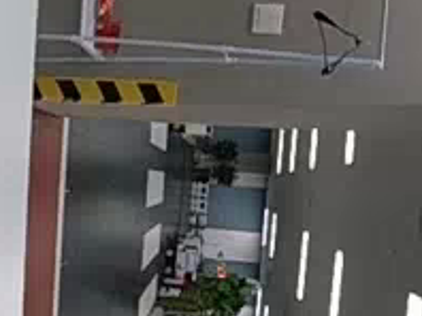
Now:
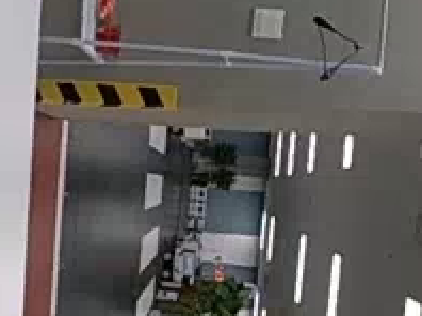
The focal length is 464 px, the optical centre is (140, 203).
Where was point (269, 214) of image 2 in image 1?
[271, 210]
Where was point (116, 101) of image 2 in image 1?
[116, 98]
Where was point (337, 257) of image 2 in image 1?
[340, 253]
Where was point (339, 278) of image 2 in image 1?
[342, 275]
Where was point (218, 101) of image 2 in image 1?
[219, 97]
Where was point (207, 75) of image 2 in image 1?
[208, 72]
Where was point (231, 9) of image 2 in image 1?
[231, 5]
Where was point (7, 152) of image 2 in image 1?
[5, 151]
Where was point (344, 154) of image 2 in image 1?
[346, 150]
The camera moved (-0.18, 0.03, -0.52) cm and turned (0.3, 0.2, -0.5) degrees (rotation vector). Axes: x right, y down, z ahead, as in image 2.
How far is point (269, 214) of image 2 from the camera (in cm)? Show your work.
Same point in image 1: (271, 210)
Lens distortion: small
Without the rotation = (271, 210) rotated by (-0.3, -0.2, 0.5) degrees = (269, 214)
Shift in x = 269 - 269 = 0 px, too small to triangulate
Estimated depth ≈ 1138.5 cm
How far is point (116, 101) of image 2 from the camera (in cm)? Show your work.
Same point in image 1: (116, 98)
Lens distortion: small
Without the rotation = (116, 98) rotated by (-0.3, -0.2, 0.5) degrees = (115, 100)
Shift in x = 115 - 116 = -1 px, too small to triangulate
Estimated depth ≈ 207.9 cm
